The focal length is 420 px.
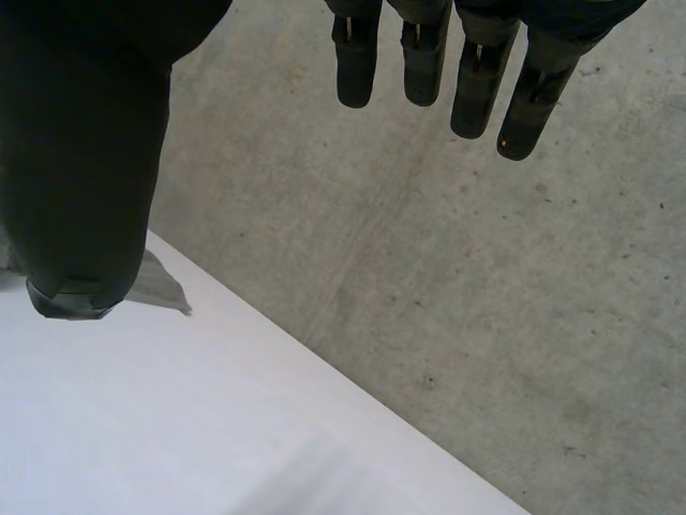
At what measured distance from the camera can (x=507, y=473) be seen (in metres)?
0.60

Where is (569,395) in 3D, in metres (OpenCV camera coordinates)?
(0.314, 0.192, 0.570)

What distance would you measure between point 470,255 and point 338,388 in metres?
0.28

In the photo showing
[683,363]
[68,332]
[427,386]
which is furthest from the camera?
[427,386]

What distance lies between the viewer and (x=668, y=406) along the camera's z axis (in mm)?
527

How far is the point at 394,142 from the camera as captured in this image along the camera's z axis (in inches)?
26.73

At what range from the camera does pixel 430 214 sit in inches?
25.72

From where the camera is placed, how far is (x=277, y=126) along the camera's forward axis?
767 mm

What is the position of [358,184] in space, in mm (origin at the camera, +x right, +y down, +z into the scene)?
(32, -116, 701)

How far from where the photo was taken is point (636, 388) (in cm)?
54.1

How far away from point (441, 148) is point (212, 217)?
0.45m

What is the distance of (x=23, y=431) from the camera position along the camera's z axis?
0.31 meters

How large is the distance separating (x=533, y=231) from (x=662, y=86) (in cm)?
24.0

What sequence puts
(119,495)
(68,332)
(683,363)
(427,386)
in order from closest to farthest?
(119,495) < (68,332) < (683,363) < (427,386)

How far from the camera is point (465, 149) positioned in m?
0.64

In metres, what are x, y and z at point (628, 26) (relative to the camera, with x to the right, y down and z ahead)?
(0.385, -0.303, 0.557)

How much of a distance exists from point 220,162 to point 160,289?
11.45 inches

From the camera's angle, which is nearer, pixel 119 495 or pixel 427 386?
pixel 119 495

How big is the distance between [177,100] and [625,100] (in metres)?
0.79

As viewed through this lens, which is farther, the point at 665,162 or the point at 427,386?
the point at 427,386

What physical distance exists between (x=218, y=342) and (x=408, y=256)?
1.022ft

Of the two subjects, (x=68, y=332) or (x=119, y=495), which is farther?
(x=68, y=332)

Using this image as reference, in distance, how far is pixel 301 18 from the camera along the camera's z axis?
753mm
